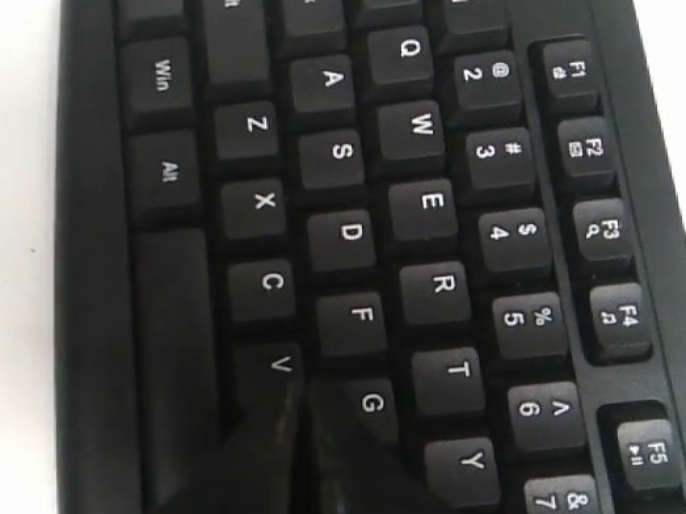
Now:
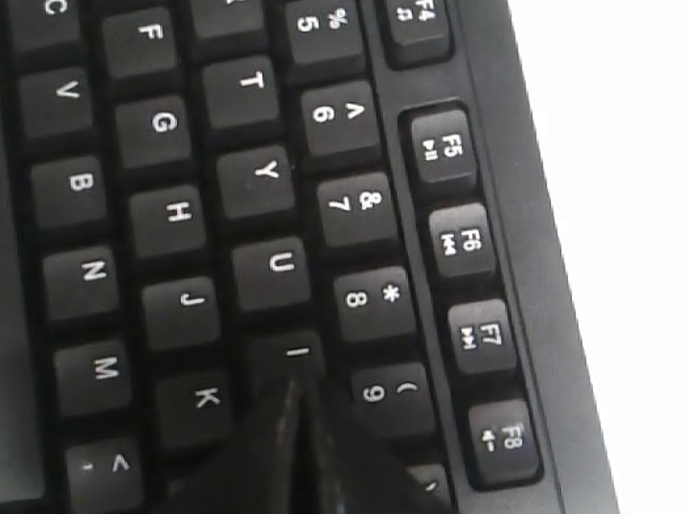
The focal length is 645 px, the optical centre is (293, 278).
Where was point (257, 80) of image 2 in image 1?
[464, 369]
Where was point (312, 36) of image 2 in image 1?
[518, 330]
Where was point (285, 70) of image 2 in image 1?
[489, 360]
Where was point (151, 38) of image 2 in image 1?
[362, 320]
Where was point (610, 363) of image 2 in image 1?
out of view
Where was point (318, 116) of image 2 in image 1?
[523, 410]
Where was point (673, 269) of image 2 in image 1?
out of view
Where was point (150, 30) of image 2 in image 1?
[361, 312]
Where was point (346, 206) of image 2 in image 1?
[552, 505]
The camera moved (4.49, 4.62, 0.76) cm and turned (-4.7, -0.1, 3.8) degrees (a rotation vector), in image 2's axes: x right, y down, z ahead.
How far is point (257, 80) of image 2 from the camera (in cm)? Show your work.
Match in image 1: (464, 369)
Lens distortion: small
Corrected for the turn = (464, 369) rotated by (4.7, 0.1, -3.8) degrees = (468, 304)
Disparity in y = 304 - 80 = 224 px
Pixels from centre = 304 - 278 = 26 px
Depth = (focal length * move down - pixels from centre * move ahead) / disparity = (645 * 4.62 - 26 * 0.76) / 224 = (2979.9 - 19.76) / 224 = 2960.14 / 224 = 13.2 cm
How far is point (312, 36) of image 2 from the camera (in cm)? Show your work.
Match in image 1: (518, 330)
Lens distortion: small
Corrected for the turn = (518, 330) rotated by (4.7, 0.1, -3.8) degrees = (520, 262)
Disparity in y = 262 - 36 = 226 px
Pixels from centre = 262 - 278 = -16 px
Depth = (focal length * move down - pixels from centre * move ahead) / disparity = (645 * 4.62 - (-16) * 0.76) / 226 = (2979.9 - (-12.16)) / 226 = 2992.06 / 226 = 13.2 cm
